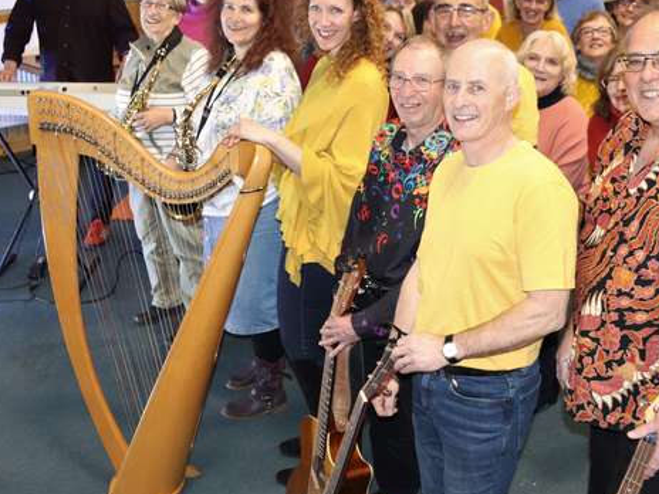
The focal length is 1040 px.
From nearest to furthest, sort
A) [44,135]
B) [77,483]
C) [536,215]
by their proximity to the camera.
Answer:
[536,215]
[44,135]
[77,483]

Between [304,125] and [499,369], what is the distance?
3.64 feet

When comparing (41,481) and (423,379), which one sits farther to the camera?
(41,481)

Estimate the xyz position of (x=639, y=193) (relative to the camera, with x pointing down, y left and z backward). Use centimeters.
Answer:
(-11, -63, -208)

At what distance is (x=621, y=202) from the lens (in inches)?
84.1

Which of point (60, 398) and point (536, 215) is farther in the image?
point (60, 398)

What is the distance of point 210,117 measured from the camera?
3422 mm

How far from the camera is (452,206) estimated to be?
7.41 feet

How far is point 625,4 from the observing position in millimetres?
5600

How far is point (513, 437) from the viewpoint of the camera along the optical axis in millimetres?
2335

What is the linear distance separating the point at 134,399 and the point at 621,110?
2.05 m

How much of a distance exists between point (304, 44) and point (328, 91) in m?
1.02

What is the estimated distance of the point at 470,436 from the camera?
2.32 metres

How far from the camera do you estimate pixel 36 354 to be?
442 centimetres

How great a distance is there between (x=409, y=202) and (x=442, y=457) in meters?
0.63

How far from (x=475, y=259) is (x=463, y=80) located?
38cm

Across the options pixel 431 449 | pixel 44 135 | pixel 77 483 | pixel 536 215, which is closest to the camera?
pixel 536 215

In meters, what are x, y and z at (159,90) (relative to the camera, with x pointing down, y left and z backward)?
(-0.62, 0.67, -4.15)

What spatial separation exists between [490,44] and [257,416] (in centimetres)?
211

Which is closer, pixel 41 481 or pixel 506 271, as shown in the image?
pixel 506 271

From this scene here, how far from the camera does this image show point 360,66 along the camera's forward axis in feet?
9.88

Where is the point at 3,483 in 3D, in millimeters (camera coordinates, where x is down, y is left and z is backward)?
(781, 1074, -3558)

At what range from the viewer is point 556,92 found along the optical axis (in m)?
3.60
